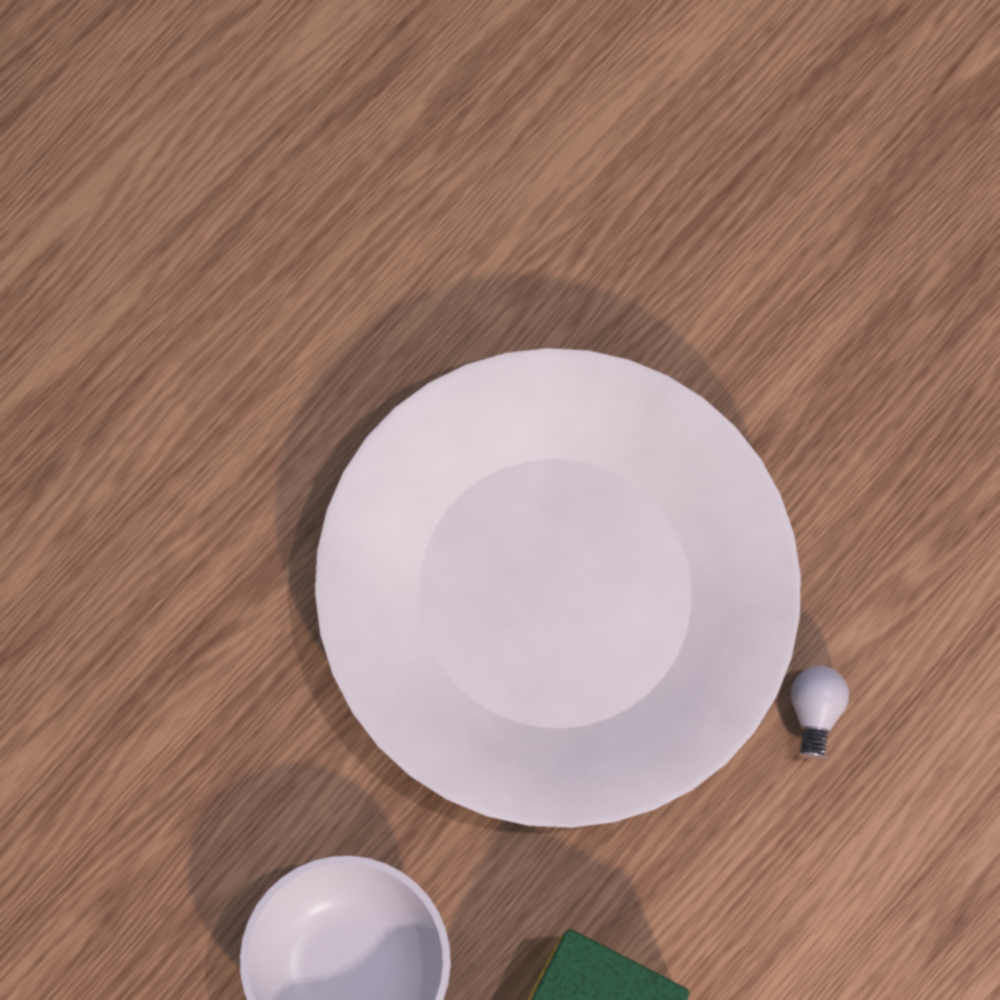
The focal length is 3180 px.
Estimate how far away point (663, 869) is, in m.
1.326
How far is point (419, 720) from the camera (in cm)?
131.9
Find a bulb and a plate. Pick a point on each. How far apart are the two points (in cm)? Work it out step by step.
Bulb: at (818, 707), depth ≈ 132.2 cm
Plate: at (558, 587), depth ≈ 134.4 cm
Offset across the image ≈ 11.8 cm
Depth offset = 134.4 − 132.2 = 2.2 cm
Straight-line distance = √(offset across the image² + depth offset²) = √(11.8² + 2.2²) = 12.0 cm
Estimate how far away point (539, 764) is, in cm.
132.1
